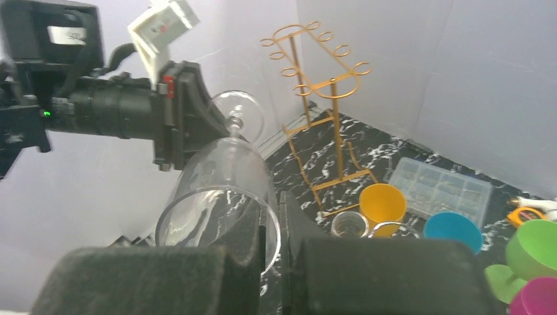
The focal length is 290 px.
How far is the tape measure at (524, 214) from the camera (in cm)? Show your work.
True size ≈ 6.7 cm
Endpoints: (508, 220), (539, 210)
Size in pixels = √((539 - 508)² + (220 - 210)²) = 33 px
Distance = focal length × true size / size in pixels = 290 × 6.7 / 33 = 58.9 cm
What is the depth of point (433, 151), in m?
0.78
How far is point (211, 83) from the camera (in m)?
0.74
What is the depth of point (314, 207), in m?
0.73
